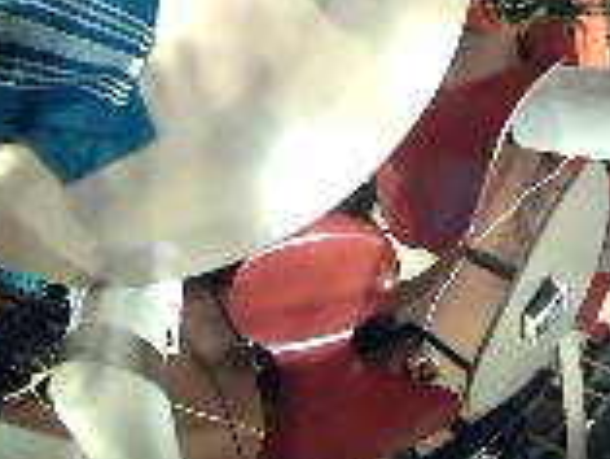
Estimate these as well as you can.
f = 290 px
depth to the round white table at (277,103) (cm) ... 25.0
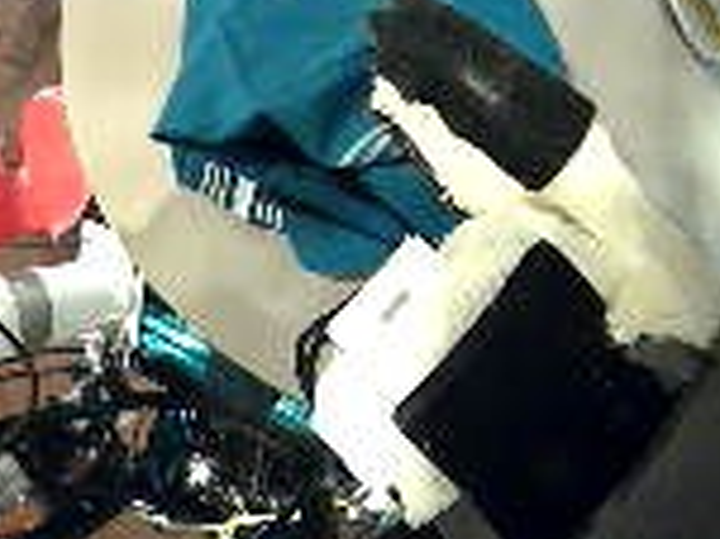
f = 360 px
depth to the cloth at (312,69) (cm) ... 16.4
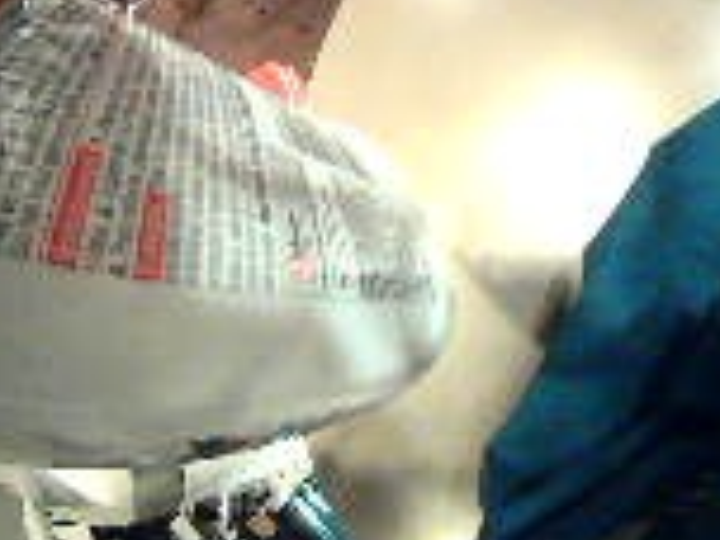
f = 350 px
depth to the round white table at (594,35) (cm) ... 14.5
